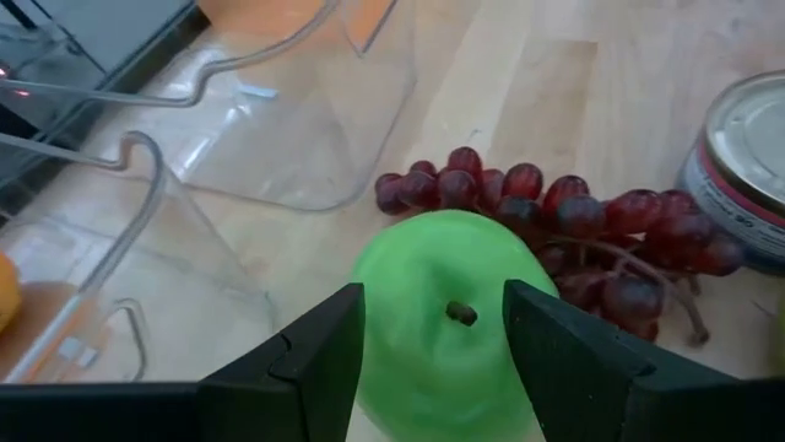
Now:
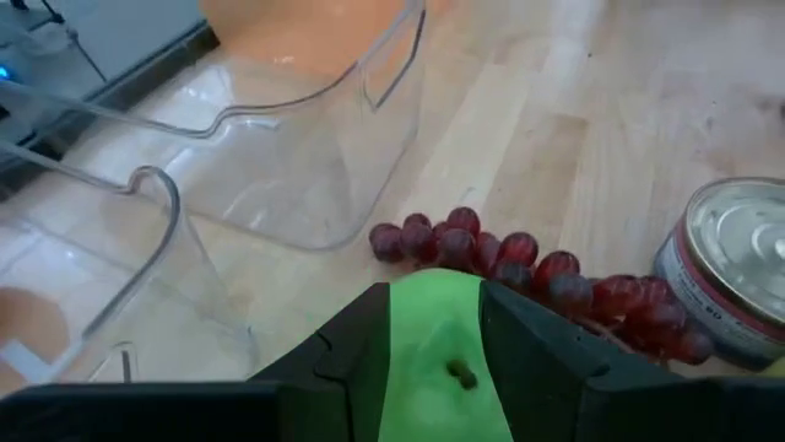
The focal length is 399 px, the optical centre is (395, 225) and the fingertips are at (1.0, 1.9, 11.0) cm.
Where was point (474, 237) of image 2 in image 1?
[473, 176]
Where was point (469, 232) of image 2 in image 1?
[468, 172]
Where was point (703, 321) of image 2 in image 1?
[732, 231]
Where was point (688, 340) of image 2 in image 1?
[714, 251]
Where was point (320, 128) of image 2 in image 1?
[315, 90]
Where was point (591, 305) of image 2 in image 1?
[604, 227]
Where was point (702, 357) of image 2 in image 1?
[730, 269]
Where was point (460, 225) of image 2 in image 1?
[461, 166]
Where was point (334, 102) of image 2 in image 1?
[322, 58]
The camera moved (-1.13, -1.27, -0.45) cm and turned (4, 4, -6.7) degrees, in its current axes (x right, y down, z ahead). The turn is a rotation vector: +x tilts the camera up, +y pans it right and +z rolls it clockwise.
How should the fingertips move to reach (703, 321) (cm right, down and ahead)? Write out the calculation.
Match in image 1: (732, 231)
Lens distortion: small
Without the rotation = (732, 231) rotated by (-4, -4, 6.7) degrees = (685, 294)
Parallax in y = 294 - 321 = -27 px
Pixels from centre = 294 - 225 = 69 px
Depth = (focal length * move down - pixels from centre * move ahead) / parallax = (399 * (-1.27) - 69 * (-0.45)) / (-27) = (-506.73 - (-31.05)) / (-27) = -475.68 / (-27) = 17.6 cm
Right of the camera ≈ 13.8 cm
Down from the camera ≈ 4.3 cm
Offset = (right, down, depth) - fingertips = (13.8, 4.3, 17.6) - (1.0, 1.9, 11.0) = (12.8, 2.4, 6.6) cm
Between the fingers? no
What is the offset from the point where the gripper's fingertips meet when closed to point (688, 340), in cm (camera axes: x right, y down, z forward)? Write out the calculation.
Match in image 1: (714, 251)
Lens distortion: small
Without the rotation = (714, 251) rotated by (-4, -4, 6.7) degrees = (667, 311)
Parallax in y = 311 - 340 = -29 px
Pixels from centre = 311 - 225 = 86 px
Depth = (focal length * move down - pixels from centre * move ahead) / parallax = (399 * (-1.27) - 86 * (-0.45)) / (-29) = (-506.73 - (-38.7)) / (-29) = -468.03 / (-29) = 16.1 cm
Right of the camera ≈ 12.0 cm
Down from the camera ≈ 4.7 cm
Offset = (right, down, depth) - fingertips = (12.0, 4.7, 16.1) - (1.0, 1.9, 11.0) = (11.0, 2.8, 5.1) cm
Between the fingers? no
